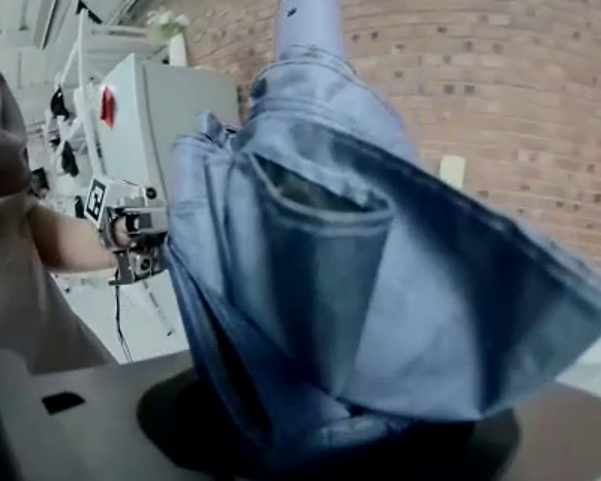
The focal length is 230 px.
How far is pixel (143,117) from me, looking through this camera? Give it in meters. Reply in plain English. Along the camera's viewing axis, pixel (143,117) is 0.687 m out.
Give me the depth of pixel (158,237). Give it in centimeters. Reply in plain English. The estimated depth of pixel (158,237) from the camera is 30.5 cm.
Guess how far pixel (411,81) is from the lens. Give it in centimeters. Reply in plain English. Pixel (411,81) is at a depth of 71.9 cm.
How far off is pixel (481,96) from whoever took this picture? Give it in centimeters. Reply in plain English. The z-distance from the camera to pixel (481,96) is 60.6 cm.
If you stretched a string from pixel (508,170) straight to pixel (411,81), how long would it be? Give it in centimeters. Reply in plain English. Measured point to point, pixel (508,170) and pixel (411,81) are 53.8 cm apart.
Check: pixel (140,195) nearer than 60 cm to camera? Yes
